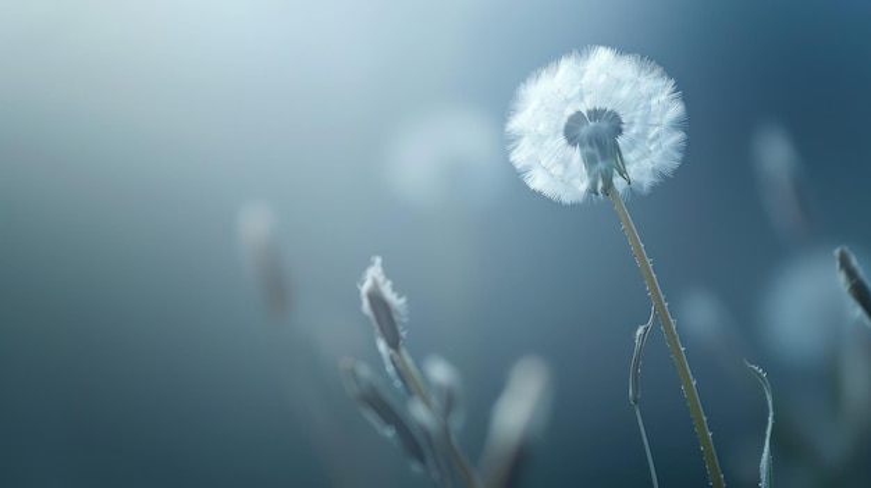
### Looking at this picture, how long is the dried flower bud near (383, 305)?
1.9cm.

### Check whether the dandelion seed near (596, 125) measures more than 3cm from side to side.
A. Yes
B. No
A

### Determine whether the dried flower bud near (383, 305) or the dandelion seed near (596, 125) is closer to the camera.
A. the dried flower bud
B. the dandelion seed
A

